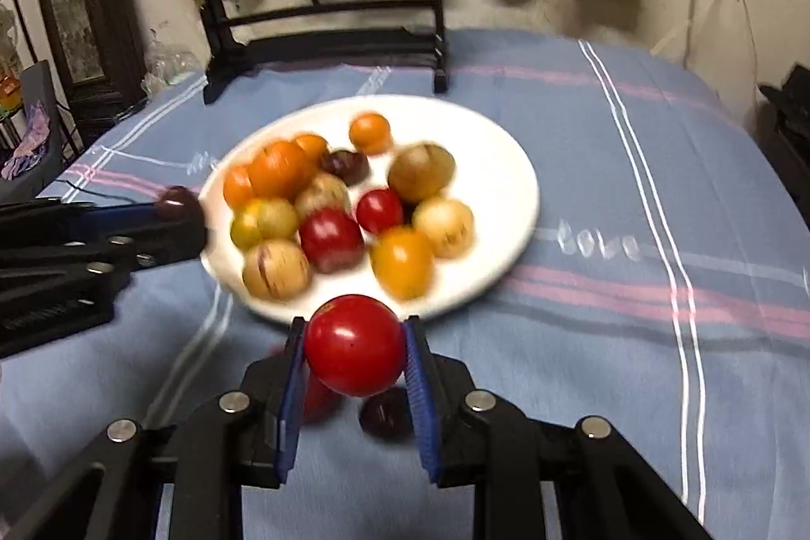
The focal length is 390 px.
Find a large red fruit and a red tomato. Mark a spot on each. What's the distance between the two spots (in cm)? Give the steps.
Large red fruit: at (317, 396), depth ≈ 17.4 cm
Red tomato: at (354, 346), depth ≈ 10.1 cm
Gap in the image plane ≈ 5.2 cm
Depth gap = 17.4 - 10.1 = 7.3 cm
Straight-line distance = sqrt(gap in the image plane^2 + depth gap^2) = sqrt(5.2^2 + 7.3^2) = 9.0 cm
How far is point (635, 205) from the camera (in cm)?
25.4
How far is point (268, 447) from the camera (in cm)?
6.6
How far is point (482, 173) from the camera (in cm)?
29.7
